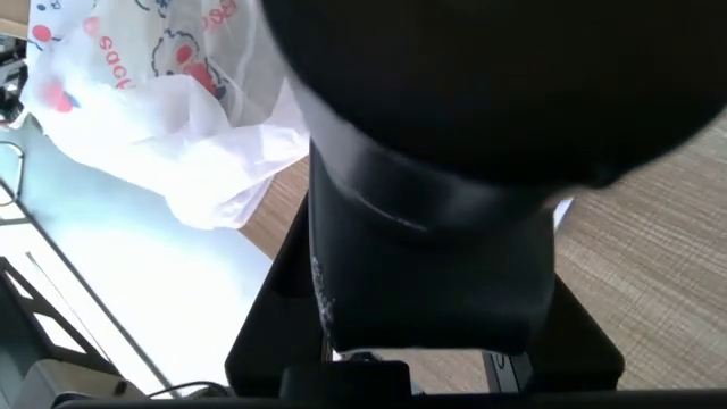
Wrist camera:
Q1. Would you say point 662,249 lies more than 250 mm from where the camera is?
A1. No

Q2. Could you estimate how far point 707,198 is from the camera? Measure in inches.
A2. 6.1 in

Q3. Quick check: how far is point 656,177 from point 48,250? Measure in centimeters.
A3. 252.2 cm

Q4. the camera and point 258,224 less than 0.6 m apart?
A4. Yes

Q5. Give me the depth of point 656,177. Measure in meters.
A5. 0.163 m

